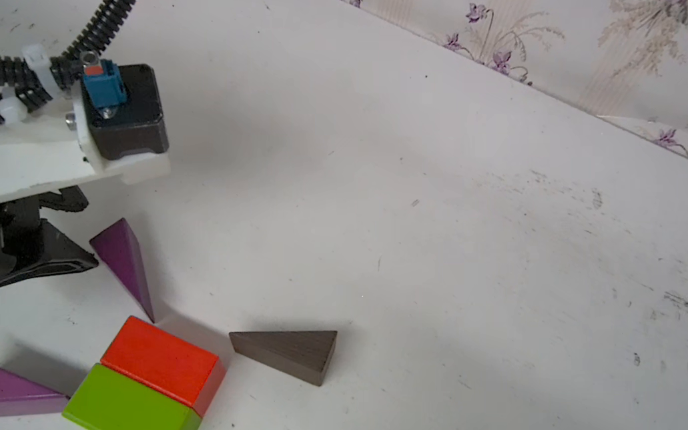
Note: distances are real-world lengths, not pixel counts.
<question>Measure how far pixel (430, 34) and pixel (115, 118) are from each other. Tell me briefly.</question>
<answer>Best guess: 41.3 cm.</answer>
<question>distance camera pixel (115, 118)
Tell me briefly.</question>
<answer>Roughly 19.5 cm from the viewpoint.</answer>
<question>Is pixel (669, 260) nearer to the camera than pixel (18, 238), or the other way round? Tell me briefly.</question>
<answer>It's pixel (18, 238).</answer>
<question>distance from camera to pixel (490, 33)? Tell me briefly.</question>
<answer>Maybe 49.8 cm.</answer>
<question>From where this photo was taken, how far away is pixel (430, 34)? Tell me briefly.</question>
<answer>About 52.7 cm.</answer>
<question>Check: pixel (111, 144) nearer than 9.7 cm to camera?</question>
<answer>no</answer>
<question>What distance is pixel (436, 324) from the camera at? Tell me briefly.</question>
<answer>30.8 cm from the camera.</answer>
